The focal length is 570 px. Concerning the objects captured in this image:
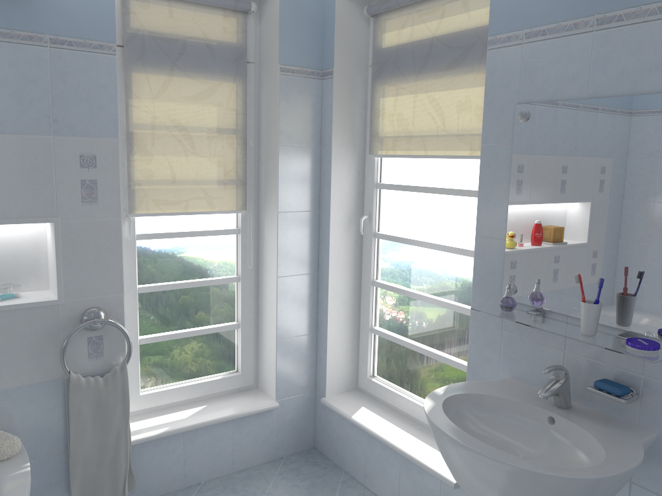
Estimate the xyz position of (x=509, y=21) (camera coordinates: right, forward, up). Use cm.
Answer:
(61, 197, 78)

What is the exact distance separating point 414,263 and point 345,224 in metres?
0.45

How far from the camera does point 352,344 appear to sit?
10.3 feet

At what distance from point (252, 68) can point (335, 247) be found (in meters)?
0.99

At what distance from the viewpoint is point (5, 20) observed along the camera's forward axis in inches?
83.1

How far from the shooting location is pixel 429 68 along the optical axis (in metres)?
2.53

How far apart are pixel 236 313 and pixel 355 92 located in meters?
1.31

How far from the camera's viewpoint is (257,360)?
3.17 m

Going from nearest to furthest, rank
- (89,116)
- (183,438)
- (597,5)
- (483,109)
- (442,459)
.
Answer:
(597,5), (483,109), (89,116), (442,459), (183,438)

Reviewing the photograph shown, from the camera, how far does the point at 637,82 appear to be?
5.34ft

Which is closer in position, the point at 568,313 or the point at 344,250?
the point at 568,313

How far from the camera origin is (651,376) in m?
1.65

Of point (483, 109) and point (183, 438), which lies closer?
point (483, 109)

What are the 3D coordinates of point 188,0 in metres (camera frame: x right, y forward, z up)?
(-0.65, 2.63, 1.13)

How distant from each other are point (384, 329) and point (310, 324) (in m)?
0.41

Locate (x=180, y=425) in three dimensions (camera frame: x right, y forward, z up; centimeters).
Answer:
(-72, 272, -84)

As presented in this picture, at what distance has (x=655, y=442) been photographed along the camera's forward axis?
165 centimetres

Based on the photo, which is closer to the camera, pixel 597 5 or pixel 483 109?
pixel 597 5

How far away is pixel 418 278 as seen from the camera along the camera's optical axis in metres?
2.73

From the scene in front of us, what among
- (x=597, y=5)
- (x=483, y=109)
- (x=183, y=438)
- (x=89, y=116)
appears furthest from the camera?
(x=183, y=438)

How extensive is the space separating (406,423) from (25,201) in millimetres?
1957

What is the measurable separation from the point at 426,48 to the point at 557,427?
5.45 feet

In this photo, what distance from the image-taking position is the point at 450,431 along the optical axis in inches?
64.5
